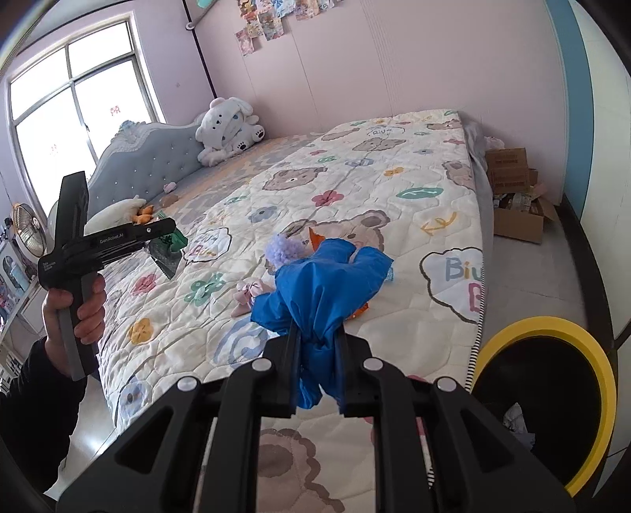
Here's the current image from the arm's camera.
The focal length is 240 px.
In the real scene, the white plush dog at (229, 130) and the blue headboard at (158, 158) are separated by 0.69 m, point to point.
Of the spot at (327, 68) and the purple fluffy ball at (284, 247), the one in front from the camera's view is the purple fluffy ball at (284, 247).
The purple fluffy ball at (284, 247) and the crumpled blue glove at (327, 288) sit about 0.27 m from each other.
